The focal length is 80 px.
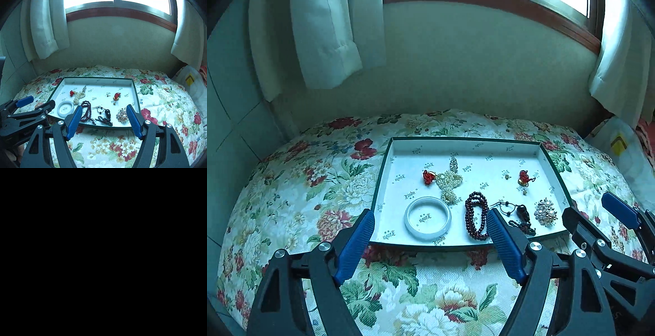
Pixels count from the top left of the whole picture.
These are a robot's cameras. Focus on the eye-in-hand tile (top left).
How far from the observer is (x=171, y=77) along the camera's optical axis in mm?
549

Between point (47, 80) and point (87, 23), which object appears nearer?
point (87, 23)

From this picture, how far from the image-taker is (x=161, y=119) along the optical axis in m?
0.21

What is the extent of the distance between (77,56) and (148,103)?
1.717 feet

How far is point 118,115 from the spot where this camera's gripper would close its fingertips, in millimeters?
125

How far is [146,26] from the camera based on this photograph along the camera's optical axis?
0.36m

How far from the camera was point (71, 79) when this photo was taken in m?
0.36

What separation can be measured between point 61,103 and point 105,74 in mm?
265

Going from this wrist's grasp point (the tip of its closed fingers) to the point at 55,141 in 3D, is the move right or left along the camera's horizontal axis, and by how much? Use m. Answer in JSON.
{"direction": "left", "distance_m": 0.044}

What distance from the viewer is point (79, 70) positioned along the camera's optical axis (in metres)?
0.50

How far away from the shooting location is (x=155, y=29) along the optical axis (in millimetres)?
352

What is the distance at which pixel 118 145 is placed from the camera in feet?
0.56

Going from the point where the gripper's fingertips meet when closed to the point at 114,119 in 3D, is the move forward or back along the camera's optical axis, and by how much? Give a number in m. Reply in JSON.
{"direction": "forward", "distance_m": 0.104}

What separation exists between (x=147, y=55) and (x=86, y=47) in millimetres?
439

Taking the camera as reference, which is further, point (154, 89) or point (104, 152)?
point (154, 89)

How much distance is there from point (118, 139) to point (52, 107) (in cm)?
18.6

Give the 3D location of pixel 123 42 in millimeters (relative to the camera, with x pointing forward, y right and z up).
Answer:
(454, 127, 292)

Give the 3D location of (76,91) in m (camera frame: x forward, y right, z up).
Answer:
(0.331, -0.121, -0.021)

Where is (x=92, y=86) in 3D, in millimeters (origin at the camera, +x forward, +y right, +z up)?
(352, -55, 1)

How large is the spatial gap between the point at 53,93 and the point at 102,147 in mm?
278

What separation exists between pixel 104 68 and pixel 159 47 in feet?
1.47

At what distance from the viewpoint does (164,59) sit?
1.579 feet

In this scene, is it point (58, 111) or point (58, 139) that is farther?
point (58, 111)

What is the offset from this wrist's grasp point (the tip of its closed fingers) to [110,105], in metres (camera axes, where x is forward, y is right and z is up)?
(0.145, 0.018, -0.030)

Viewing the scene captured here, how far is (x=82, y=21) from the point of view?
0.37 meters

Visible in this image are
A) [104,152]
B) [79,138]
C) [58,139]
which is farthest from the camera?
[79,138]

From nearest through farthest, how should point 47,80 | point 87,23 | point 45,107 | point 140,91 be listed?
point 45,107 < point 140,91 < point 87,23 < point 47,80
